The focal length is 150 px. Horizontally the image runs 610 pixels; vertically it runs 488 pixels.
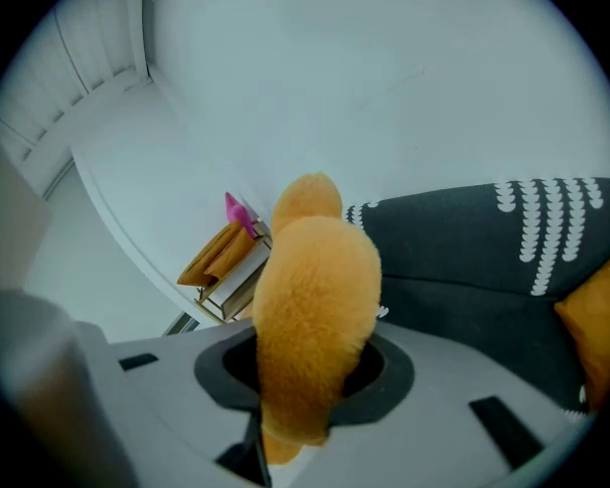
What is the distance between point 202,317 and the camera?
1061 mm

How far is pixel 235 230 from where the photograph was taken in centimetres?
89.6

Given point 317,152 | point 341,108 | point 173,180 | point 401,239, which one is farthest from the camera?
point 173,180

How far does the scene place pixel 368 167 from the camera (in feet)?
1.390

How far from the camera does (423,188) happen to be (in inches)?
13.77

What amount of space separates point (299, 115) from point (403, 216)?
1.574ft

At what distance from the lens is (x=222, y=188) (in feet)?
3.516

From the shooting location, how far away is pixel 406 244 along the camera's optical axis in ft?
1.404

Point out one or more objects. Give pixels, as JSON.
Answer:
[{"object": "fuzzy orange pillow", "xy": [312, 316]}]

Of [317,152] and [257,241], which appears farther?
[257,241]

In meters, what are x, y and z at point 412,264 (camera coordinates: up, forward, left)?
(-0.068, 0.436, -0.351)

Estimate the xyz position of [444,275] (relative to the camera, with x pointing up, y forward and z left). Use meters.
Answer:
(-0.098, 0.358, -0.419)

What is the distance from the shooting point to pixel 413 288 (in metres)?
0.423

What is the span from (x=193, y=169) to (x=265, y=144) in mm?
737

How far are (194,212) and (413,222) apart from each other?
130.9 cm

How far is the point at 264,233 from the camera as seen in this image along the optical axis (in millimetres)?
1079

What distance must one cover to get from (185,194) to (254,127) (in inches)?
30.24

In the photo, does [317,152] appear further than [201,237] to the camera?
No
